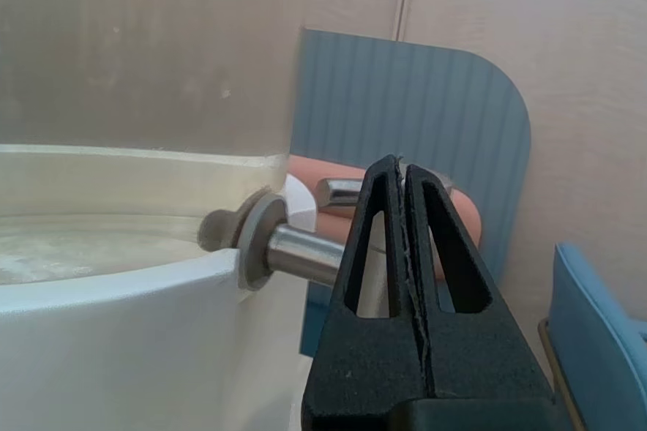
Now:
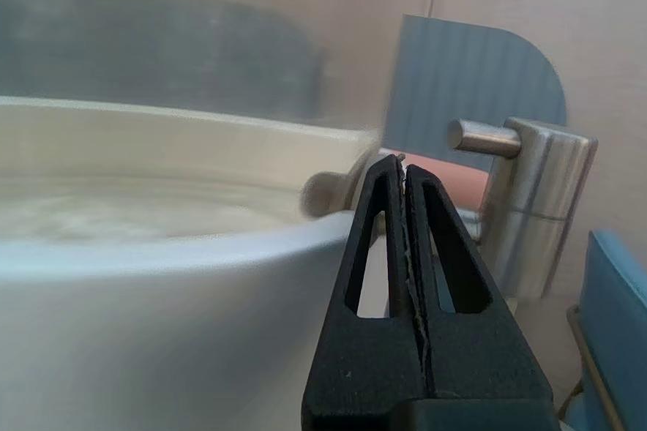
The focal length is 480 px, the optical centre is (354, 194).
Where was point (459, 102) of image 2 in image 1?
[426, 122]
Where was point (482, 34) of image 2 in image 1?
[447, 55]
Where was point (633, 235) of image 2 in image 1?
[599, 247]
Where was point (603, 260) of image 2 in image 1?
[564, 272]
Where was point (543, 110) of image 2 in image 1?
[508, 128]
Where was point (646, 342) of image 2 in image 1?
[603, 351]
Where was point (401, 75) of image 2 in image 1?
[371, 96]
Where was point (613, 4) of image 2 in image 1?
[570, 25]
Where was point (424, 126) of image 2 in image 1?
[394, 146]
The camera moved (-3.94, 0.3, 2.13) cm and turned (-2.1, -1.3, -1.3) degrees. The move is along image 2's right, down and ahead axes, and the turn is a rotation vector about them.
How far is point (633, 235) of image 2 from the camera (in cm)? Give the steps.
Match in image 1: (599, 247)
Lens distortion: small
With the camera's turn undone = (599, 247) rotated by (2.1, 1.3, 1.3) degrees = (611, 235)
Parallax in x = 611 - 633 = -22 px
Pixels from centre = 611 - 354 = 257 px
Depth = (focal length × move right - pixels from centre × move ahead) / parallax = (480 × (-3.94) - 257 × 2.13) / (-22) = (-1891.2 - 547.41) / (-22) = -2438.61 / (-22) = 110.8 cm
